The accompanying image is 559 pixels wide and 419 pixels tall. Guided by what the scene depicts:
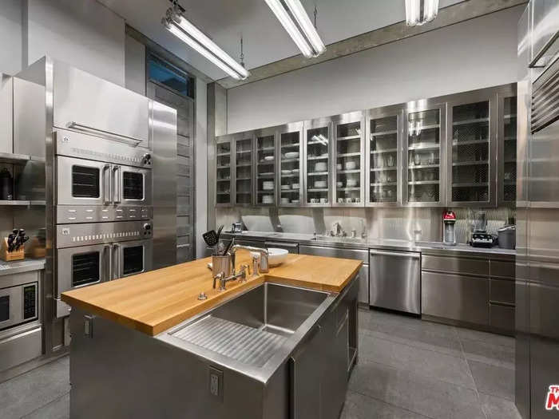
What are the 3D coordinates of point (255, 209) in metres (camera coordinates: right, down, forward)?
(-0.45, 0.00, 4.89)

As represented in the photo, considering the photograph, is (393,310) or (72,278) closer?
(72,278)

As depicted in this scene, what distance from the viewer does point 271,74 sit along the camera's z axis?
15.1 feet

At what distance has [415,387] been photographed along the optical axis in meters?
1.94

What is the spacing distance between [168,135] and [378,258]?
3015mm

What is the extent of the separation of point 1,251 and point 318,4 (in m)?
3.95

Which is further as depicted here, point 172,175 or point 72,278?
point 172,175

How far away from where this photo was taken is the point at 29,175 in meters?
2.40

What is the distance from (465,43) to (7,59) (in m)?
5.01

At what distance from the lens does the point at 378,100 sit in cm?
382

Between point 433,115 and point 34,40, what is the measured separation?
434 centimetres

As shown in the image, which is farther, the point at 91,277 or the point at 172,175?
the point at 172,175

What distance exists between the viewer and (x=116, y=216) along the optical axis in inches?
106

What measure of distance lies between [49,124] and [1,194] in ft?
2.58

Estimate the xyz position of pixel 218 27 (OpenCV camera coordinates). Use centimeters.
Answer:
(-79, -235, 341)

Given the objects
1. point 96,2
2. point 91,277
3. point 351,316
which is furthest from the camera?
point 96,2

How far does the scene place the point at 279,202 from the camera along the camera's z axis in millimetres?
4242

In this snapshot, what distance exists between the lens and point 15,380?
6.64 feet

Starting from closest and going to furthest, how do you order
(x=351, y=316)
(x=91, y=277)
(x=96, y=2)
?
(x=351, y=316)
(x=91, y=277)
(x=96, y=2)

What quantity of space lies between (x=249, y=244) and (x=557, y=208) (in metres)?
3.46

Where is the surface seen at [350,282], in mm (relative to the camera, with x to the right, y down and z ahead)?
(497, 511, 1836)

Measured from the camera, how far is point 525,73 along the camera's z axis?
163cm

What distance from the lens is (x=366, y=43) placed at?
3.73 metres
